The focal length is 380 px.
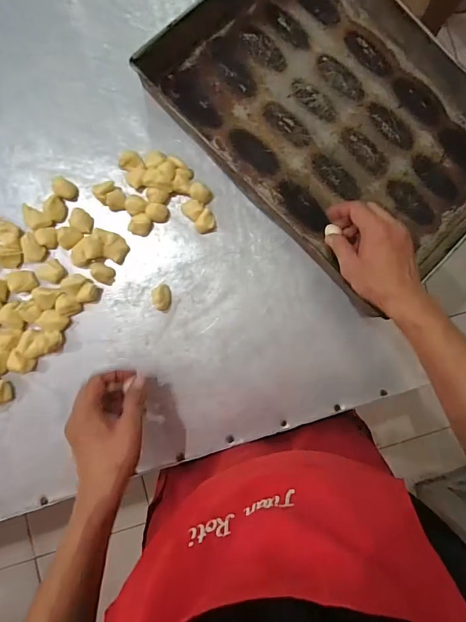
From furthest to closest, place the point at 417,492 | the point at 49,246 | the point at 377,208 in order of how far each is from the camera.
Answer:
1. the point at 417,492
2. the point at 49,246
3. the point at 377,208

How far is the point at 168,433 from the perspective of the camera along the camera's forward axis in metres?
0.57

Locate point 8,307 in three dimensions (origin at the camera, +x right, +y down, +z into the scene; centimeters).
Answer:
(-30.1, -0.7, 54.8)

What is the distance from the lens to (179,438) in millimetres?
566

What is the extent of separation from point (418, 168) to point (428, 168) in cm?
1.7

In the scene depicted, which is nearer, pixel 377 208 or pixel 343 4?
pixel 377 208

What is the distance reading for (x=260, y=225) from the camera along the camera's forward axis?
56.8cm

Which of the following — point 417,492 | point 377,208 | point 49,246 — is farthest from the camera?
point 417,492

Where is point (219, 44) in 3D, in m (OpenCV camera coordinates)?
(-0.020, -0.409, 0.566)

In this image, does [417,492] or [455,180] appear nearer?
[455,180]

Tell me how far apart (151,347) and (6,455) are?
0.801 ft

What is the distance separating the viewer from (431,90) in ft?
1.86

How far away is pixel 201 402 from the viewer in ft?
1.87

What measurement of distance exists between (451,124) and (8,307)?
712mm

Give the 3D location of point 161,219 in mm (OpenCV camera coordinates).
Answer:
(-103, -134, 564)

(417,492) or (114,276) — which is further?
(417,492)

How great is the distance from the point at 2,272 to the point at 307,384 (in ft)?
1.51

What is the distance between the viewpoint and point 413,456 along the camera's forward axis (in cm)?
137.3

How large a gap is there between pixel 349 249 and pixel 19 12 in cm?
60.9

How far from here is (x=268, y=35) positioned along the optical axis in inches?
22.40

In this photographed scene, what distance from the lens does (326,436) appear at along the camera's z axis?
1.858 ft

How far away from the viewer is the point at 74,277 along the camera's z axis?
55.5 centimetres

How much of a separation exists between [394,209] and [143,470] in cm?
53.6
